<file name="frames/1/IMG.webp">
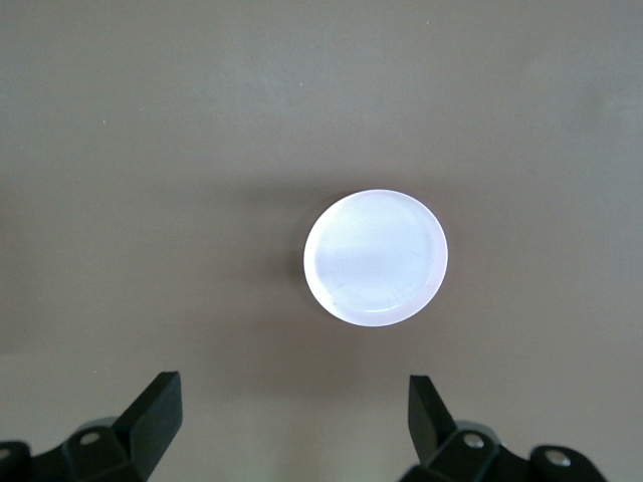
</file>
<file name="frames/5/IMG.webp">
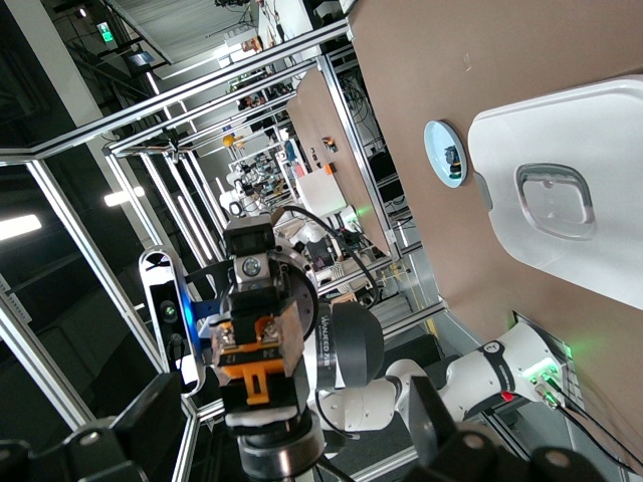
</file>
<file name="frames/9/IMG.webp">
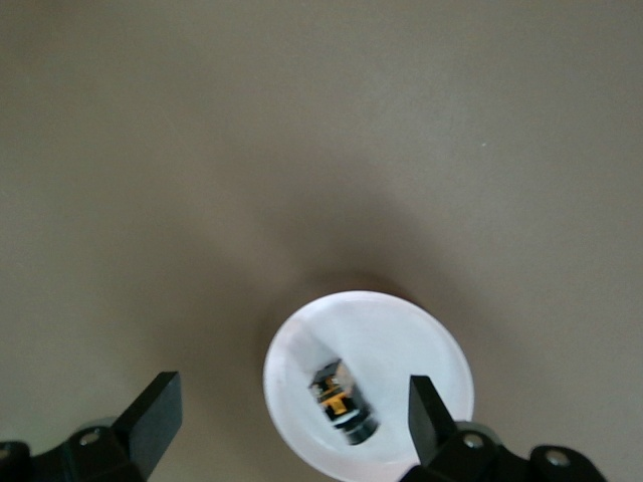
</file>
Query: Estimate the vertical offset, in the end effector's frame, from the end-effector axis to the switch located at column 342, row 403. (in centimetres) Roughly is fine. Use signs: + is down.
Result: 10
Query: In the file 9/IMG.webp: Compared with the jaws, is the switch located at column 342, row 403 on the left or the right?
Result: right
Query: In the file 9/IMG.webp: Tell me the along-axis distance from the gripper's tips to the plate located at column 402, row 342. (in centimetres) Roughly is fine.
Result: 18
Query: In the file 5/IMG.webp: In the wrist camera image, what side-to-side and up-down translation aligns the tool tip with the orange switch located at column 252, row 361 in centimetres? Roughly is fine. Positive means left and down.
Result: (2, 0)
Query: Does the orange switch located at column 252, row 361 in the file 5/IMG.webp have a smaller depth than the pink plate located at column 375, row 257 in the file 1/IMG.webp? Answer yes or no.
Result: yes
